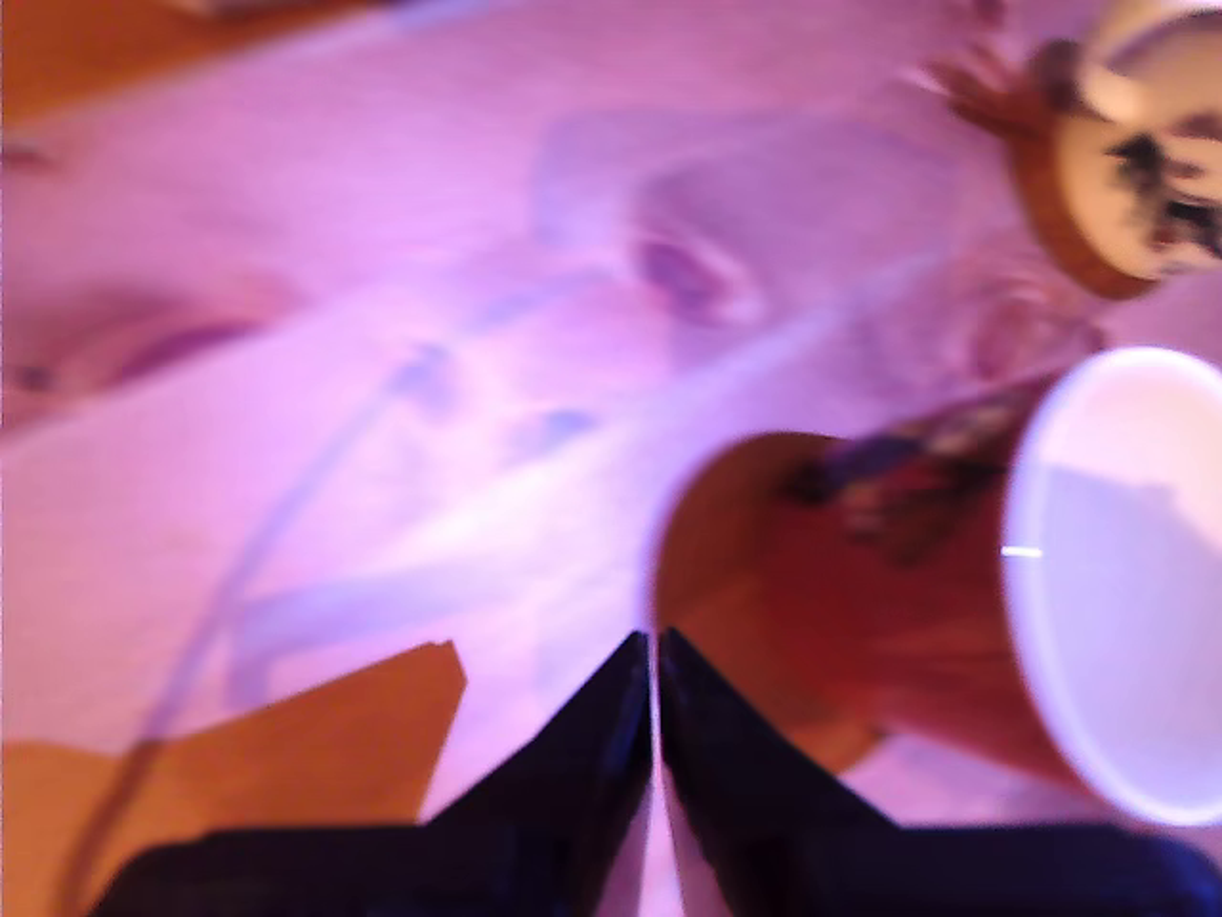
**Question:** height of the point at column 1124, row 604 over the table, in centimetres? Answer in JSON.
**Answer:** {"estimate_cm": 8.0}

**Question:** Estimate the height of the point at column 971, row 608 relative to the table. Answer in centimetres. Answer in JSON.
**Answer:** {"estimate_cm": 7.7}

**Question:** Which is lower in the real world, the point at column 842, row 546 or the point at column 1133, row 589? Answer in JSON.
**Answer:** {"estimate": "point at column 842, row 546"}

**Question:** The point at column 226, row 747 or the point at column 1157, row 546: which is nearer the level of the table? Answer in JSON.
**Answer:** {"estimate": "point at column 226, row 747"}

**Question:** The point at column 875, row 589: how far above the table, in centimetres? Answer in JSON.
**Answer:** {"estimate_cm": 5.4}

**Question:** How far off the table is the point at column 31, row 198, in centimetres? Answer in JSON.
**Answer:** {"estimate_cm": 0.0}

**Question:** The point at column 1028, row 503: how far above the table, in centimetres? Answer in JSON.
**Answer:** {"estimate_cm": 8.7}

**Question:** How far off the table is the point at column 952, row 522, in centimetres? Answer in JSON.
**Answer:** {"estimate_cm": 7.5}

